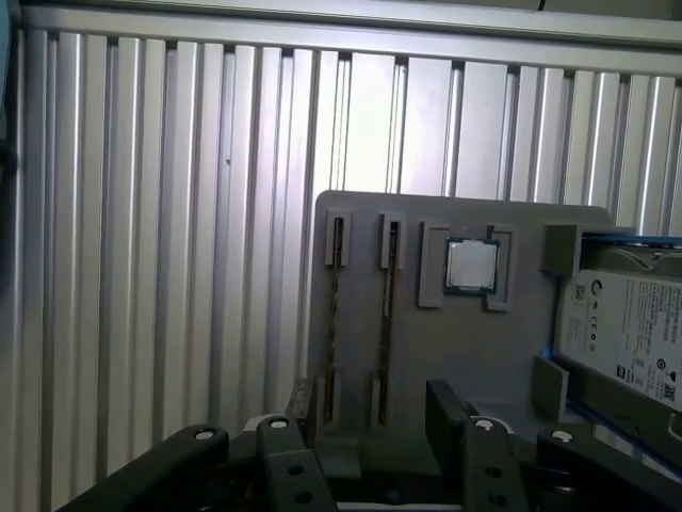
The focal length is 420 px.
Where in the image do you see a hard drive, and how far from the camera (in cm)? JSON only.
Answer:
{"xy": [628, 331], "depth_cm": 22.3}

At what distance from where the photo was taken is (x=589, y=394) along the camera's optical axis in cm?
25.1

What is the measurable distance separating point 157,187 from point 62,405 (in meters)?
0.172

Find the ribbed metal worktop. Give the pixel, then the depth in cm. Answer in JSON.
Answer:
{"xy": [161, 213], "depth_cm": 29.2}

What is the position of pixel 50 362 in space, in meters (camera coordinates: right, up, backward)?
(-0.209, -0.073, -0.299)

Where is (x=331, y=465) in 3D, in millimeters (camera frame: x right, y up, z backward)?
(-6, -135, -276)

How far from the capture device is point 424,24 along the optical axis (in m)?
0.287

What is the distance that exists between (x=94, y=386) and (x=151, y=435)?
5.4 cm

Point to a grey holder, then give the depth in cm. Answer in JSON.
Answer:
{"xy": [470, 352], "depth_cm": 29.6}

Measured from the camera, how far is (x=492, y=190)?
29.5cm

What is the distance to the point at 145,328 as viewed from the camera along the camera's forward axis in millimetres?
297

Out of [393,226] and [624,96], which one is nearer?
[393,226]

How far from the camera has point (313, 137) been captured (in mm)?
291

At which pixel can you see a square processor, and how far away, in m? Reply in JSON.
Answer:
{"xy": [470, 265], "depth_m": 0.280}

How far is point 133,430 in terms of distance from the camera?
30.2cm

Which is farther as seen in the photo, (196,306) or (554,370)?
(196,306)

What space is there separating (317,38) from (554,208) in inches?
7.92

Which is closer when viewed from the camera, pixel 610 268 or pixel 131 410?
pixel 610 268

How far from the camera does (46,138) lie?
287 millimetres

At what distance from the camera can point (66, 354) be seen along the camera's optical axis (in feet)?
0.975

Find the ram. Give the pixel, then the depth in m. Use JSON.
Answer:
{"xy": [387, 319], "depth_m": 0.289}
